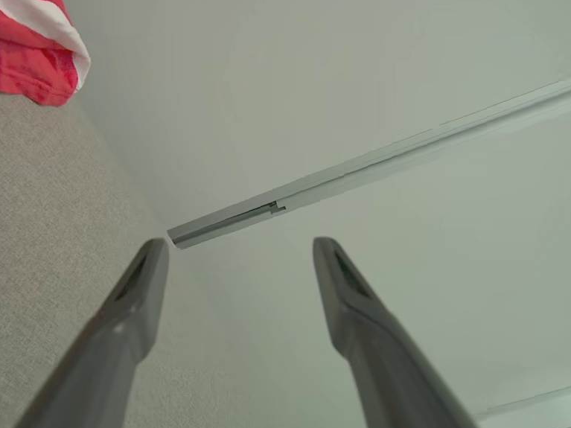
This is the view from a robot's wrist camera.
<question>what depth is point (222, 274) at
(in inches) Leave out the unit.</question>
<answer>30.4</answer>
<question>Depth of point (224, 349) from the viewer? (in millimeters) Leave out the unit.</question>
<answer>508</answer>
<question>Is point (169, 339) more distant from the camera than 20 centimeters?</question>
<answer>Yes</answer>
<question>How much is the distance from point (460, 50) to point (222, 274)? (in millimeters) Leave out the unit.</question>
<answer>581</answer>
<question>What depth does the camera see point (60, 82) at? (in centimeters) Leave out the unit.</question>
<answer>28.3</answer>
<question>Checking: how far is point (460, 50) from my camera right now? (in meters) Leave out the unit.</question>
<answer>0.565</answer>
